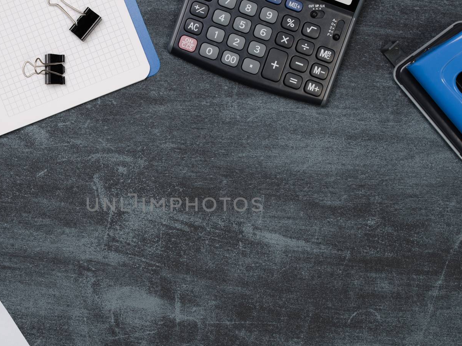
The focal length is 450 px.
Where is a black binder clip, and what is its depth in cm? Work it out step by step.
Pixel: (48, 68)
Opposite edges: (22, 65), (64, 70)
Apparent size = √((64 − 22)² + (70 − 65)²) = 42 px
Physical size ≈ 3.5 cm
Distance = focal length × physical size / apparent size = 450 × 3.5 / 42 = 37.5 cm
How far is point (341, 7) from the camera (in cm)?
36.2
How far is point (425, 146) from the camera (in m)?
0.37
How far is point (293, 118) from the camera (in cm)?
37.6
